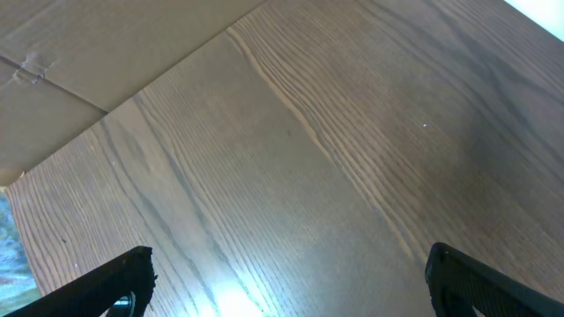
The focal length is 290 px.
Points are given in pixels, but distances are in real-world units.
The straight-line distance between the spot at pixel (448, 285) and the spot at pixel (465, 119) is 14.5 inches.
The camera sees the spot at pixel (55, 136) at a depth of 17.8 inches.
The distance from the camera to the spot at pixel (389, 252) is 13.8 inches.
